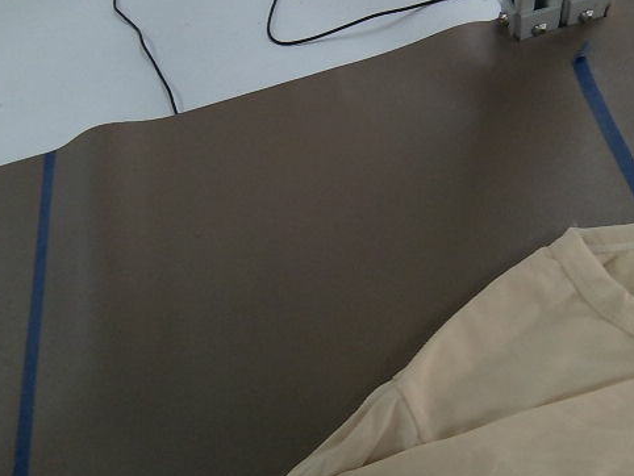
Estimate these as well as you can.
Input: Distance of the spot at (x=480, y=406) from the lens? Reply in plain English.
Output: Measured from the camera, the spot at (x=480, y=406) is 13 inches away.
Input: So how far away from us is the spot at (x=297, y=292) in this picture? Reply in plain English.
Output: Measured from the camera, the spot at (x=297, y=292) is 15 inches away.
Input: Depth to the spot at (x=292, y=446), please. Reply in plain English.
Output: Along the camera's viewing axis, the spot at (x=292, y=446) is 13 inches out.
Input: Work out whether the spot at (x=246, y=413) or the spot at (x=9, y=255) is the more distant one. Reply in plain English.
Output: Seen from the camera, of the spot at (x=246, y=413) and the spot at (x=9, y=255) the further one is the spot at (x=9, y=255).
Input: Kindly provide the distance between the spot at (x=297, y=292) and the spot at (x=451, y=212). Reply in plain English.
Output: A straight line from the spot at (x=297, y=292) to the spot at (x=451, y=212) would be 4 inches long.
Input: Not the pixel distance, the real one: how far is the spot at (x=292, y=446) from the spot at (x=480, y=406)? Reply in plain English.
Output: The vector from the spot at (x=292, y=446) to the spot at (x=480, y=406) has a length of 4 inches.
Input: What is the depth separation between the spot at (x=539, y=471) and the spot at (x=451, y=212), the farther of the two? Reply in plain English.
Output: Along the optical axis, the spot at (x=451, y=212) is offset behind the spot at (x=539, y=471) by 3 inches.
